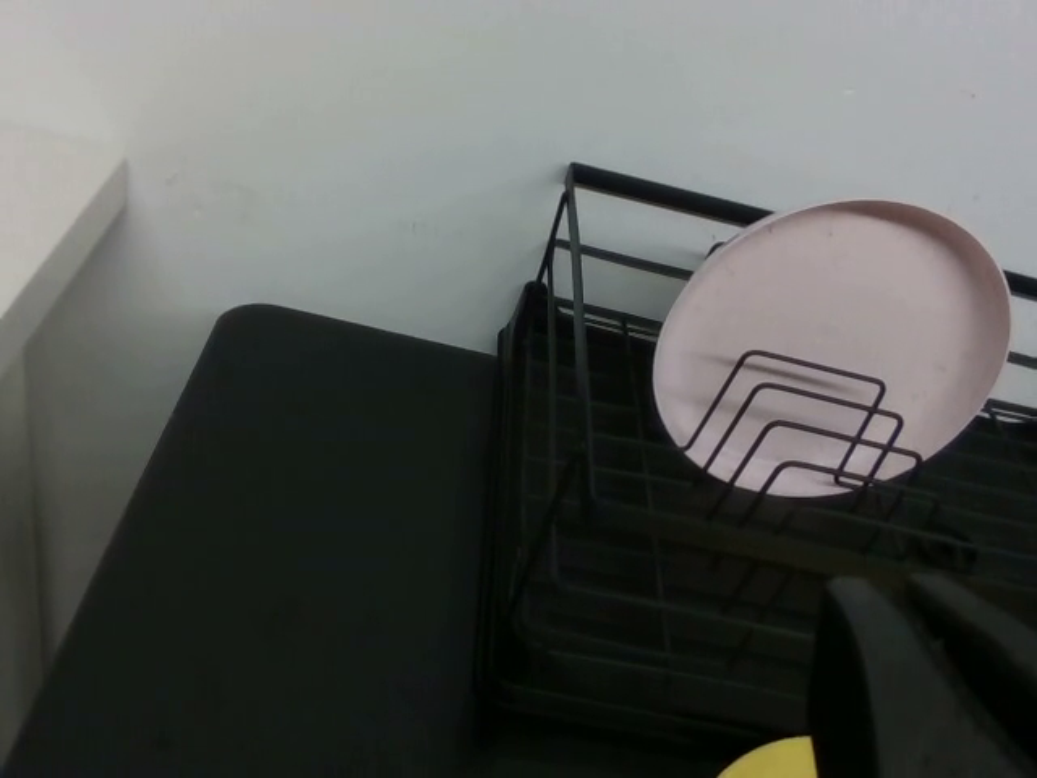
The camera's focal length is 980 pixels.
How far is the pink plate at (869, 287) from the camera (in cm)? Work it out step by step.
Physical span ≈ 20.2 cm
Opposite edges: (654, 390), (1008, 307)
Apparent span = sqrt((1008 - 654)^2 + (390 - 307)^2) = 364 px
Distance from the camera = focal length * physical span / apparent span = 980 * 20.2 / 364 = 54.4 cm
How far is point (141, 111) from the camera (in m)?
0.681
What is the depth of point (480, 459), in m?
0.627
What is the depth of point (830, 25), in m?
0.617
